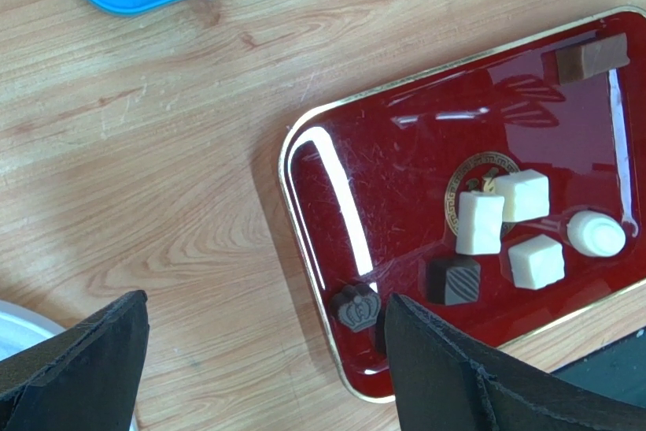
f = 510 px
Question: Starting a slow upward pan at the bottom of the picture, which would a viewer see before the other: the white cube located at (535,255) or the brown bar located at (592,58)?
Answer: the white cube

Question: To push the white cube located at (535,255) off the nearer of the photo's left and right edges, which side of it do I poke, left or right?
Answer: left

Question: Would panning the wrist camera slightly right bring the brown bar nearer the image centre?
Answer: yes

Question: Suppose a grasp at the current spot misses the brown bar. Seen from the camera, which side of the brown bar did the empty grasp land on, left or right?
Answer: left

